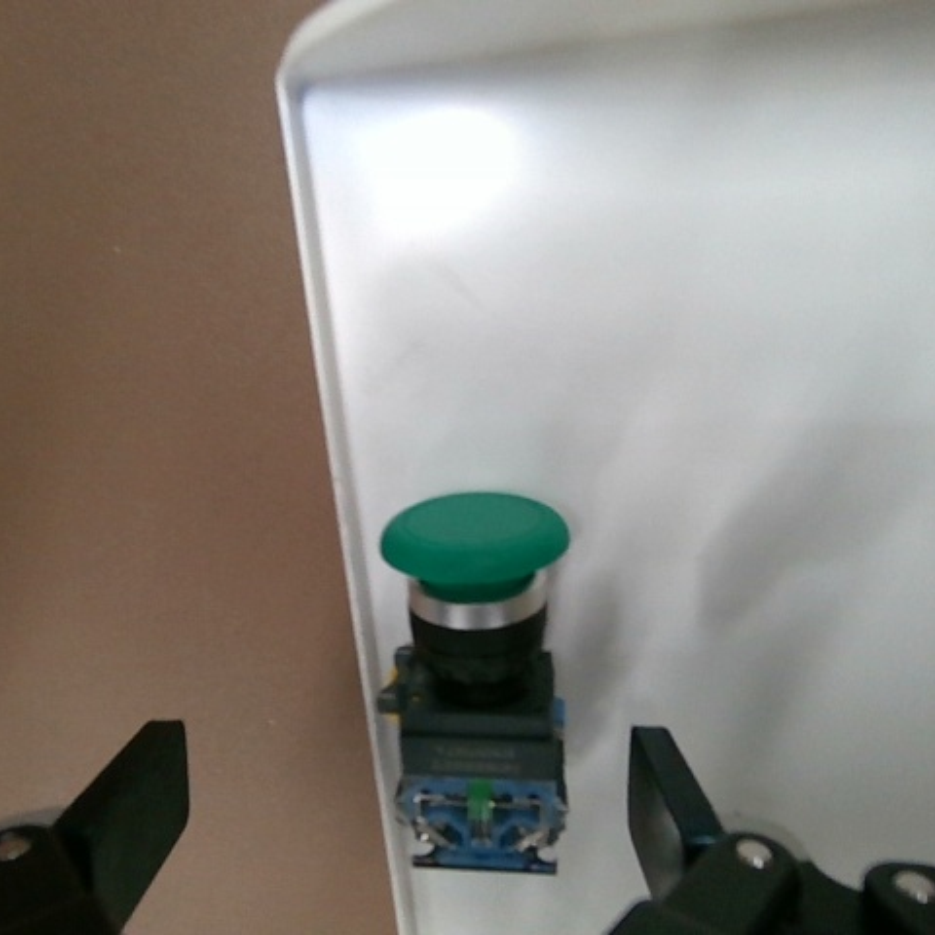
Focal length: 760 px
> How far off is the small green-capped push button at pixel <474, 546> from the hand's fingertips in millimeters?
About 47 mm.
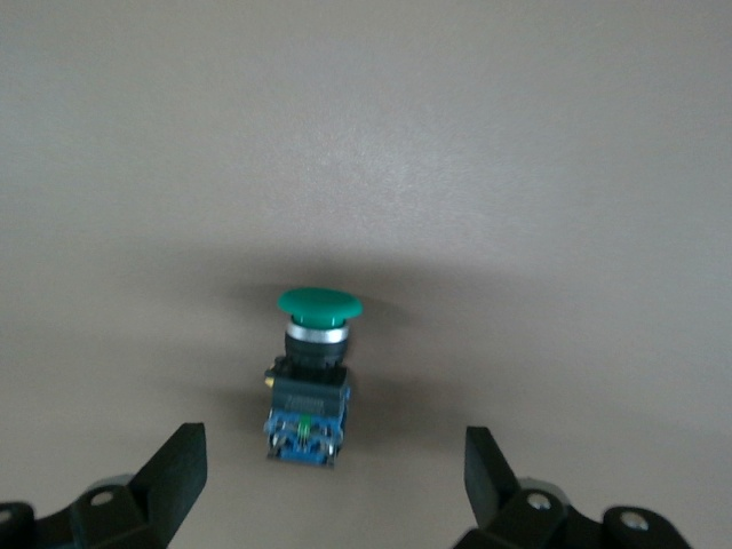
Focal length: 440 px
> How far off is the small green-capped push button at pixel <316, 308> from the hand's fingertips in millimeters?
About 58 mm.
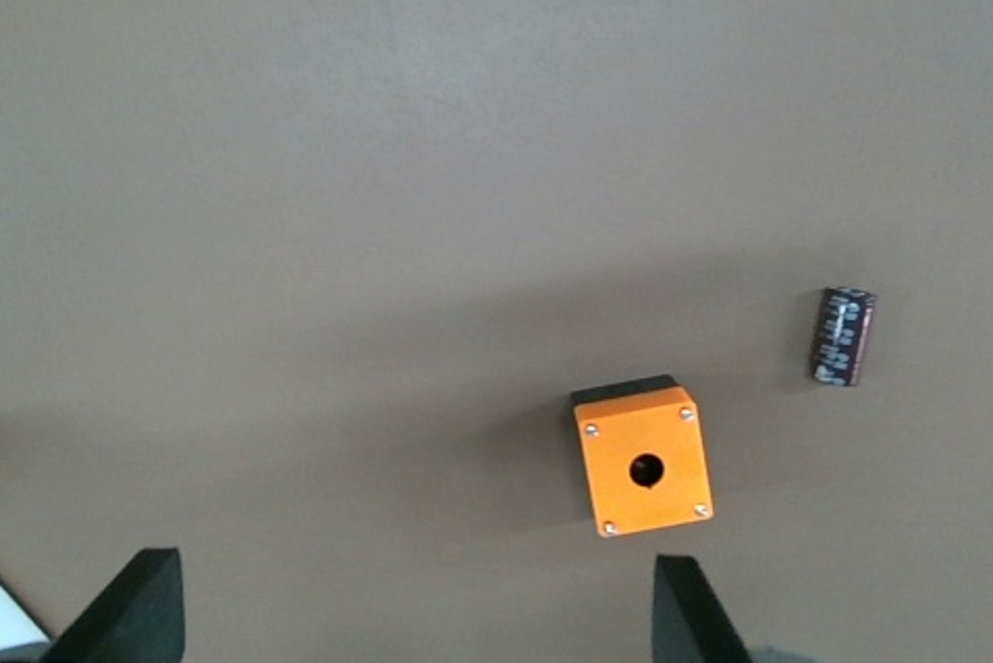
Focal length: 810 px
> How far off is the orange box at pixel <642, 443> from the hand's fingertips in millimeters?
About 350 mm.
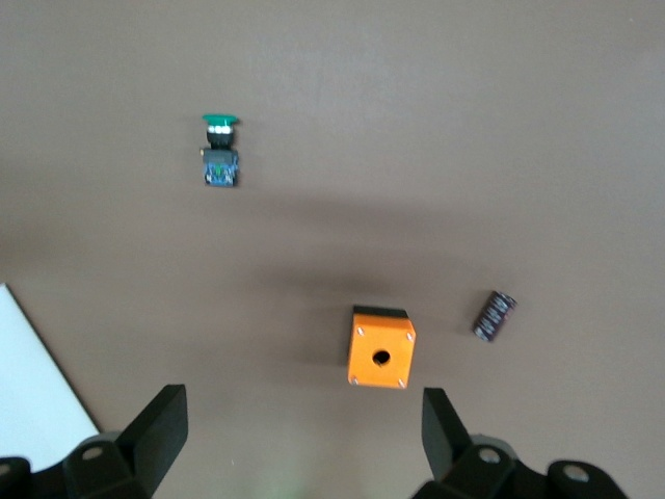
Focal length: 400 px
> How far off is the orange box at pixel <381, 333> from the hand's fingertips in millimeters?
About 321 mm.
